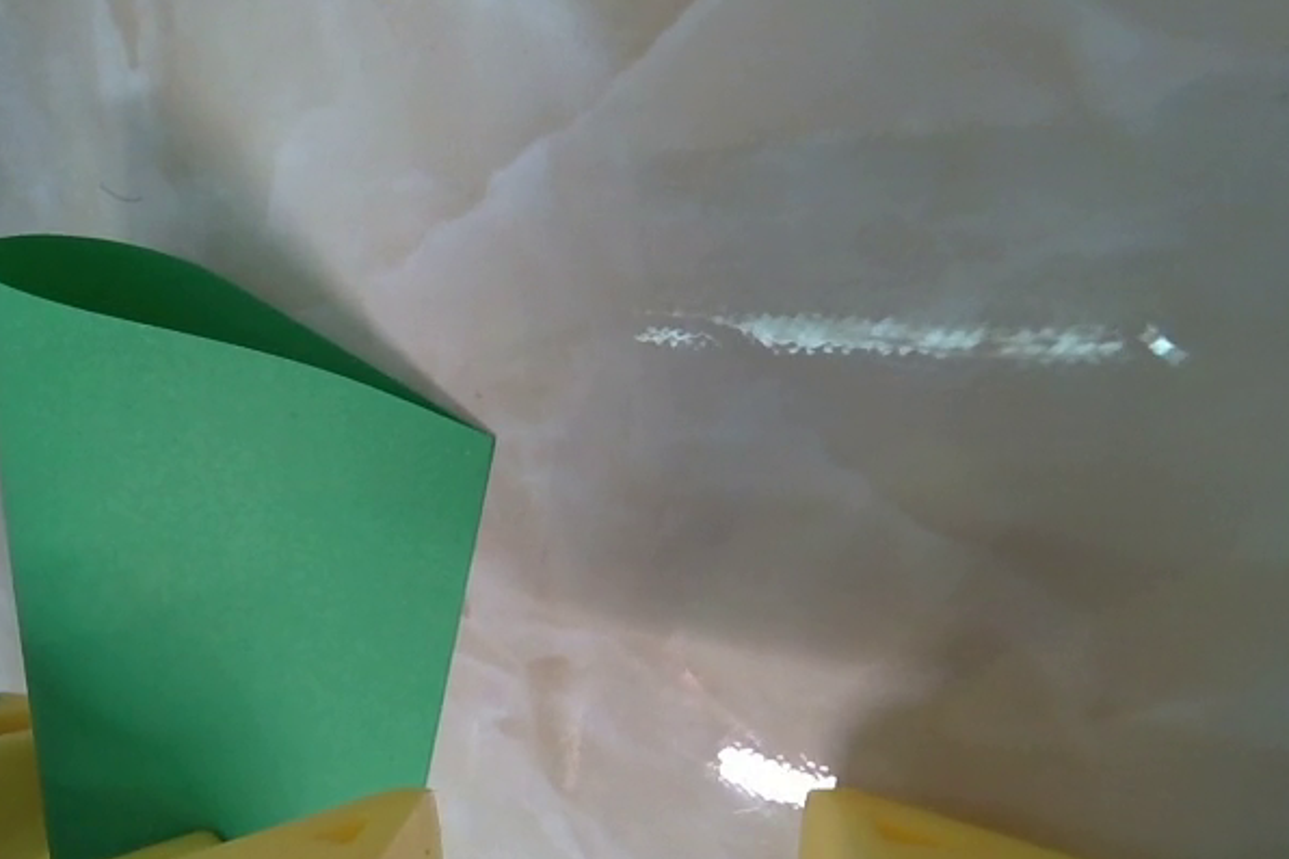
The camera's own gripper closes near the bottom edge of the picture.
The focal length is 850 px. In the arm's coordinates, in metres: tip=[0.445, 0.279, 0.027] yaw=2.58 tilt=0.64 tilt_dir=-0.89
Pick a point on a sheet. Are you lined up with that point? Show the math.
Sheet: pixel (230, 587)
Going straight down, the gripper lands at: (691, 767)
Gap right in the image ≈ -0.075 m
Gap up in the image ≈ 0.012 m
Image right, in the arm's axes = (cos(yaw), sin(yaw)) = (cos(2.58), sin(2.58)) = (-0.846, 0.533)
Image up, in the arm's axes = (-sin(yaw), cos(yaw)) = (-0.533, -0.846)
Move = gap right · image right + gap up · image up = -0.075 · (-0.846, 0.533) + 0.012 · (-0.533, -0.846) = (0.057, -0.050) m
Goal = tip + move = (0.445, 0.279) + (0.057, -0.050) = (0.502, 0.229) m
Length of the move = √(0.057² + (-0.050)²) = 0.076 m
Lined up (within 0.02 m)? 0.076 ≥ 0.02, so no
